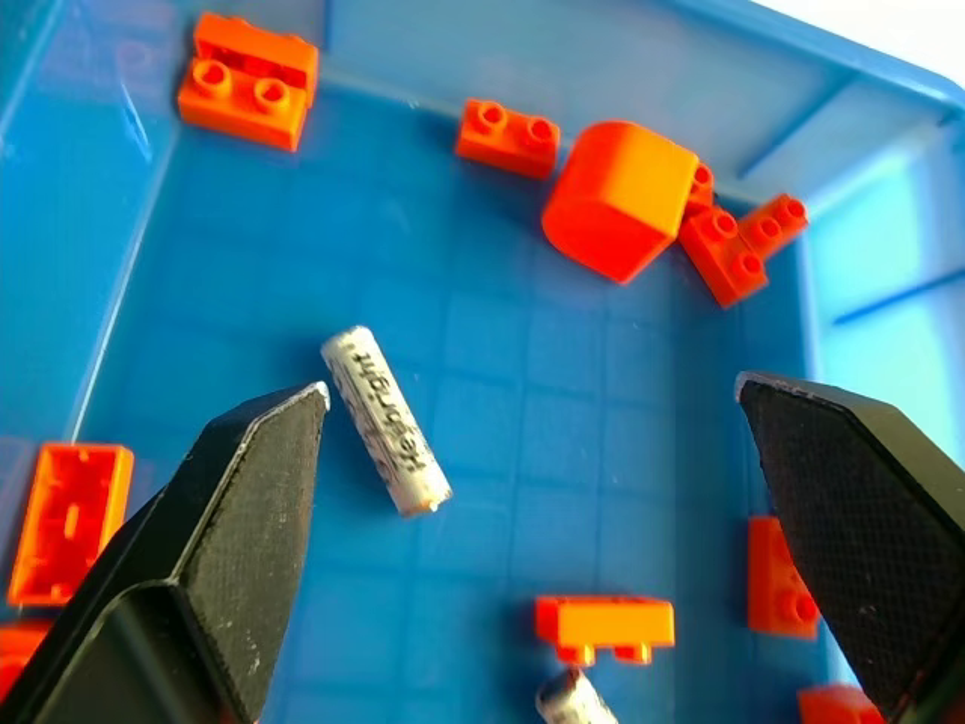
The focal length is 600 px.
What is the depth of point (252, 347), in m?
0.153
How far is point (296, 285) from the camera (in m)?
0.162
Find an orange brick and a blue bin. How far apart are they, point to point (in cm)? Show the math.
Orange brick: pixel (514, 142), depth ≈ 18.2 cm
Blue bin: pixel (183, 263), depth ≈ 15.3 cm
Difference in the image plane ≈ 9.7 cm
Depth difference = 18.2 - 15.3 = 2.9 cm
Straight-line distance = √(difference in the image plane² + depth difference²) = √(9.7² + 2.9²) = 10.1 cm
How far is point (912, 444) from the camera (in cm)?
6.8
